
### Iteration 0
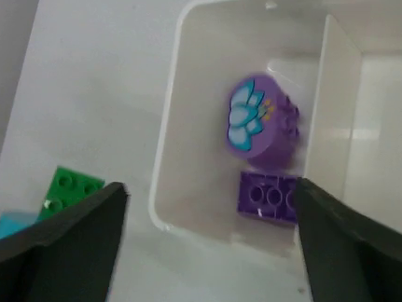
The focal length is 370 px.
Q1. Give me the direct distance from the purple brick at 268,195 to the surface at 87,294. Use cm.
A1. The purple brick at 268,195 and the surface at 87,294 are 17.0 cm apart.


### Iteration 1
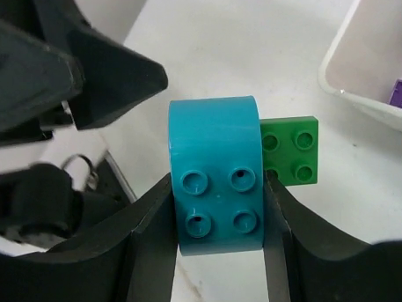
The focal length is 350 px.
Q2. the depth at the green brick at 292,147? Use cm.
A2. The range from the camera to the green brick at 292,147 is 14.3 cm.

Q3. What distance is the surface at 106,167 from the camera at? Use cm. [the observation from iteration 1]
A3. From the lens, the surface at 106,167 is about 54.1 cm away.


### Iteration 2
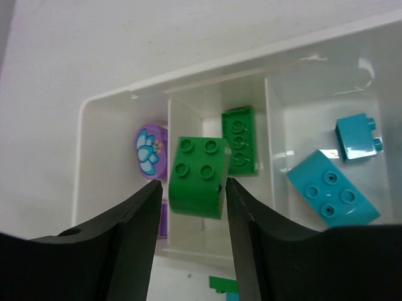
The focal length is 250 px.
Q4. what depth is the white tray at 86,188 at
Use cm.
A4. The white tray at 86,188 has a depth from the camera of 23.3 cm.


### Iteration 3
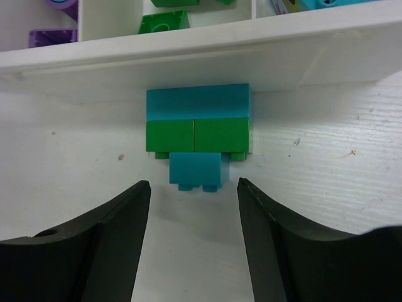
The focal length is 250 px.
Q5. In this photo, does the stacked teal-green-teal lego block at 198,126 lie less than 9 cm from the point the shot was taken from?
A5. no

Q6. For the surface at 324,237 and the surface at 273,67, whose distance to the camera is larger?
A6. Given the surface at 324,237 and the surface at 273,67, the farther one from the lens is the surface at 273,67.

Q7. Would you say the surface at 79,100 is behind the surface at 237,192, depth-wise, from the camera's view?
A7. yes

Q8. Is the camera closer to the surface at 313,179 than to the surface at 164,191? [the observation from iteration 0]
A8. yes

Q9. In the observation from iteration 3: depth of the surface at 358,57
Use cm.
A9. The camera sees the surface at 358,57 at a depth of 9.9 cm.

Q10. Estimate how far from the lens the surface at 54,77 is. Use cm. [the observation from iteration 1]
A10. In camera coordinates, the surface at 54,77 has a depth of 13.7 cm.

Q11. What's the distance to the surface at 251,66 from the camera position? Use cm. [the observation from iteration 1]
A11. The surface at 251,66 sits 38.7 cm from the camera.

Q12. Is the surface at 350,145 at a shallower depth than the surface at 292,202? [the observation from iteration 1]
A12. no

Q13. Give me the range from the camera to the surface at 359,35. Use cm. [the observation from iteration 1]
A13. The z-distance from the camera to the surface at 359,35 is 21.7 cm.

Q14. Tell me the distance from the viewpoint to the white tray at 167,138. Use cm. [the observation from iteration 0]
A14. From where the picture was taken, the white tray at 167,138 is about 23.2 cm away.

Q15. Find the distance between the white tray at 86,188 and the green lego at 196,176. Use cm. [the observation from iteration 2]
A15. Measured point to point, the white tray at 86,188 and the green lego at 196,176 are 13.7 cm apart.

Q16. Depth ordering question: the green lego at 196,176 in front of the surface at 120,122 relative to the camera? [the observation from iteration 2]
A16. yes

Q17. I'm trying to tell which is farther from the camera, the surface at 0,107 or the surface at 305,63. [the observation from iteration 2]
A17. Between the surface at 0,107 and the surface at 305,63, the one lying at greater depth is the surface at 0,107.

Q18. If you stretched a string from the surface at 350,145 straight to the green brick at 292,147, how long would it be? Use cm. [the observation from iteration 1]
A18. The green brick at 292,147 lies at a distance from the surface at 350,145 of about 16.5 cm.

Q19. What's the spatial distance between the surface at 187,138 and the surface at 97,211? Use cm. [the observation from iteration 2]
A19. Going straight from the surface at 187,138 to the surface at 97,211 covers 13.9 cm.

